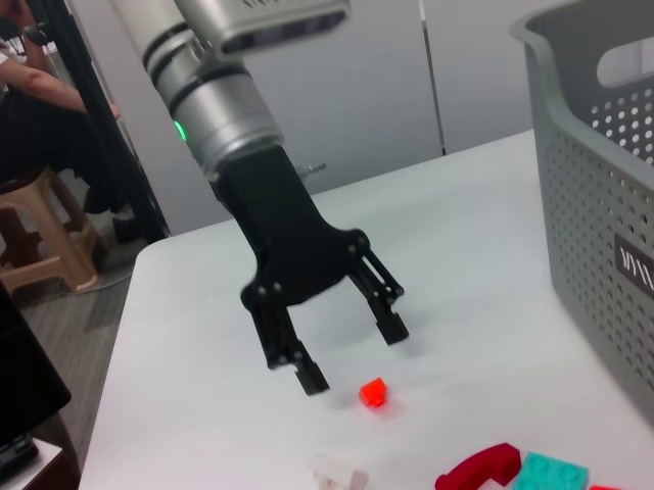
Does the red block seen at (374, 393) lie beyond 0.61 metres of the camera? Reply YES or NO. NO
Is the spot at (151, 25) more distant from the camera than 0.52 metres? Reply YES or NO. NO
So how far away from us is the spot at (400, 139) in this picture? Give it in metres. about 0.797 metres
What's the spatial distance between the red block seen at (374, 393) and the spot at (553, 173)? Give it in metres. about 0.175 metres
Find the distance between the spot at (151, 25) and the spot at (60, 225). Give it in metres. about 1.974 metres
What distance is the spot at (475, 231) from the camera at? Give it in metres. about 0.550 metres
